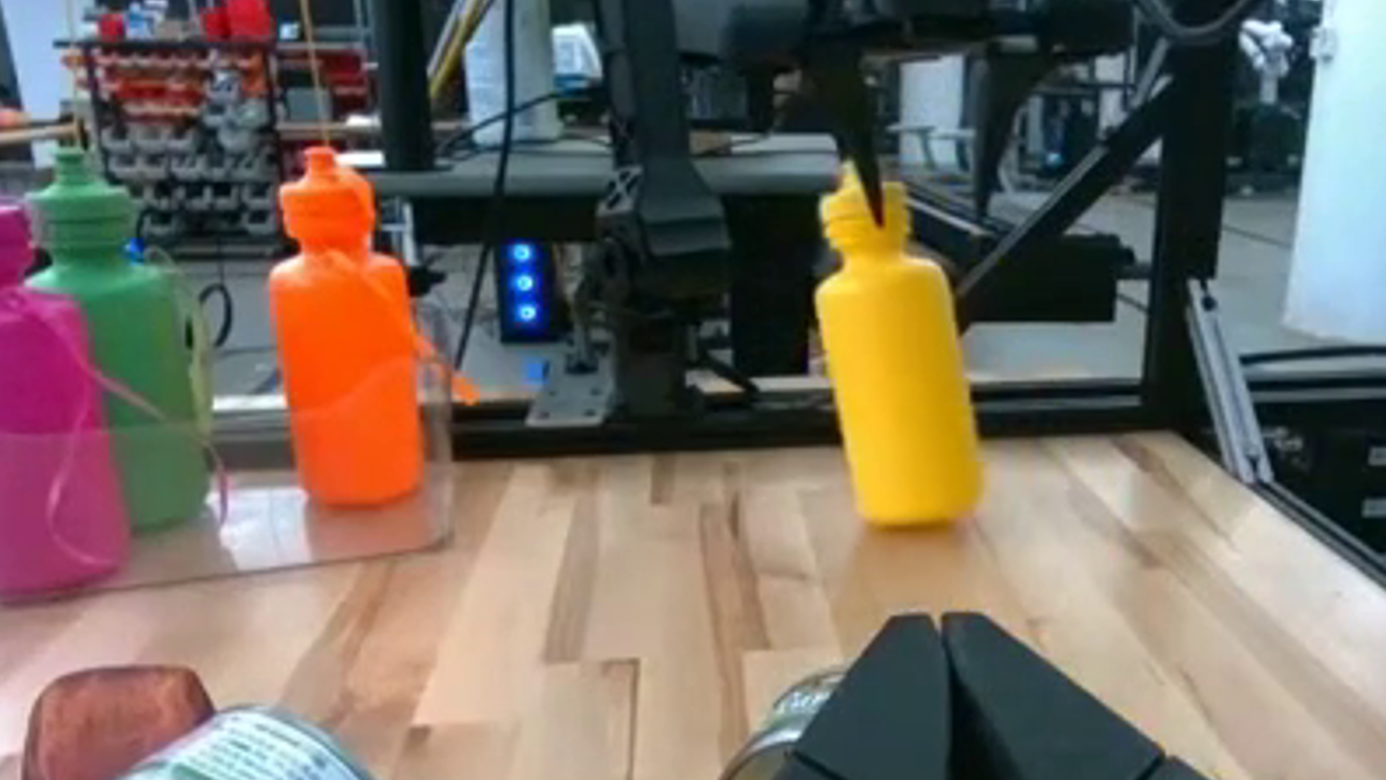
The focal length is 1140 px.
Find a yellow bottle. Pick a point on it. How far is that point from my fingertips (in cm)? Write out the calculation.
Where the fingertips would meet: pixel (944, 657), depth: about 11.0 cm
Yellow bottle: pixel (901, 362), depth: about 59.7 cm
Ahead = object depth - fingertip depth = 59.7 - 11.0 = 48.7 cm
Right of the fingertips: about 2.2 cm
Down from the fingertips: about -7.0 cm
Straight-line distance = sqrt(ahead^2 + right^2 + down^2) = sqrt(48.7^2 + 2.2^2 + (-7.0)^2) = 49.2 cm
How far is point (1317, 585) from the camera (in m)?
0.559
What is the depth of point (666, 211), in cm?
69.1
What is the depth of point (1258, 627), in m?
0.518
